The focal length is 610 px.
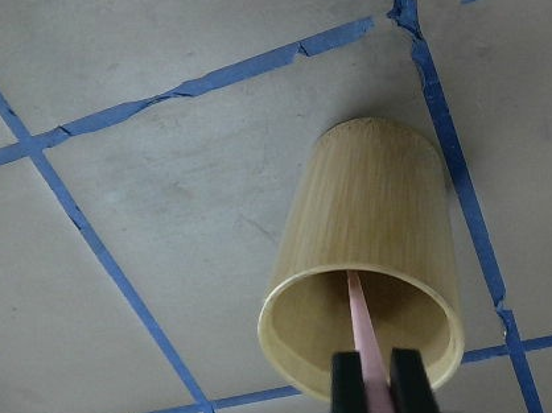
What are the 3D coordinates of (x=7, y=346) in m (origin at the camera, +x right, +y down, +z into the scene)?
(-0.204, 0.106, 0.495)

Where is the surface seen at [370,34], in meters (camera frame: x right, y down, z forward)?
(0.048, -0.088, 0.306)

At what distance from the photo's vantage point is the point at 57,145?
38.1 cm

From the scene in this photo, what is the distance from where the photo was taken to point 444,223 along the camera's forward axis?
28.3 cm

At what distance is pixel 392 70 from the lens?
1.030 feet

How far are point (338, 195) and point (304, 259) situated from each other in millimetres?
42

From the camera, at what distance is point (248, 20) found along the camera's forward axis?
1.031ft

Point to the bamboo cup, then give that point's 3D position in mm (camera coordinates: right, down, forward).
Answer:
[366, 223], at (37, 7, 248)

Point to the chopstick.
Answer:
[363,349]

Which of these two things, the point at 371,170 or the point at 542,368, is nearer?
the point at 371,170

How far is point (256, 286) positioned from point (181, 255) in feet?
0.177

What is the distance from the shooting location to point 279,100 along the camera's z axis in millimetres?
336

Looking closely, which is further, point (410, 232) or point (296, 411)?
point (296, 411)

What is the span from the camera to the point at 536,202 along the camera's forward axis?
0.341m

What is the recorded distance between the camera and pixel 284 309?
27.4 centimetres

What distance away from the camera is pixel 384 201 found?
0.265 m

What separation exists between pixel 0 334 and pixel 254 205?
24.2cm

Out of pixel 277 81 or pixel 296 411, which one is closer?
pixel 277 81

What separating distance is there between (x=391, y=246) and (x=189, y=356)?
0.881ft
